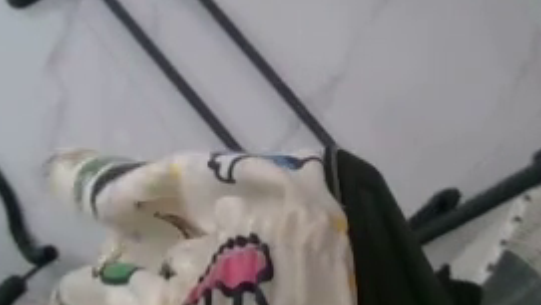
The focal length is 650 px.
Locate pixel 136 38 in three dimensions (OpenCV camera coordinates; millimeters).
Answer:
(-227, -191, 1109)

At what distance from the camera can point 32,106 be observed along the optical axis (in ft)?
3.353

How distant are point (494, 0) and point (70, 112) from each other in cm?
89.1

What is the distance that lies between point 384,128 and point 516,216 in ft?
1.759

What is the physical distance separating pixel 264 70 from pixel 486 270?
63.6 centimetres

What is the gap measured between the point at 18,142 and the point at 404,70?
0.702 meters

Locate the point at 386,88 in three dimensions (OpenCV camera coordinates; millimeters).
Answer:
(216, -118, 1219)

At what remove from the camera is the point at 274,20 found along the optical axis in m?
1.207

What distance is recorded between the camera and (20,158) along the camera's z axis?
988 mm

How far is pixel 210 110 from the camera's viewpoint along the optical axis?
1104 mm

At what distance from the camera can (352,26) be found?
1.248 metres

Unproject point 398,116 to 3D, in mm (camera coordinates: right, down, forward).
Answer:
(236, -65, 1203)

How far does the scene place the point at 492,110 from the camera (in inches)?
49.77

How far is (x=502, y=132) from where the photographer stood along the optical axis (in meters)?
1.253

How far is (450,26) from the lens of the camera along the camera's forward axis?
1.311m

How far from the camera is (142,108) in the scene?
3.515ft
